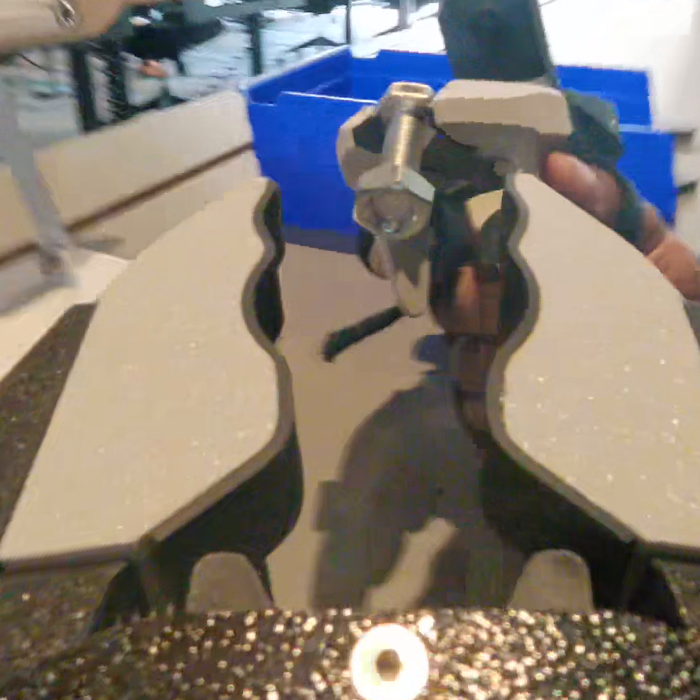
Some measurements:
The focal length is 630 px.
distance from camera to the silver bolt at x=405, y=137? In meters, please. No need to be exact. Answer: 0.15
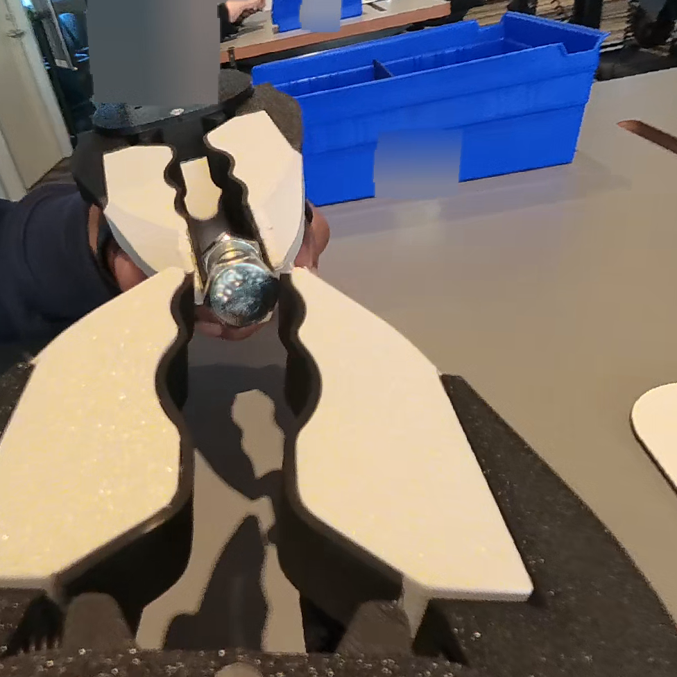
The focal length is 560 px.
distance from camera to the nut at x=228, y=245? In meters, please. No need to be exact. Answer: 0.15
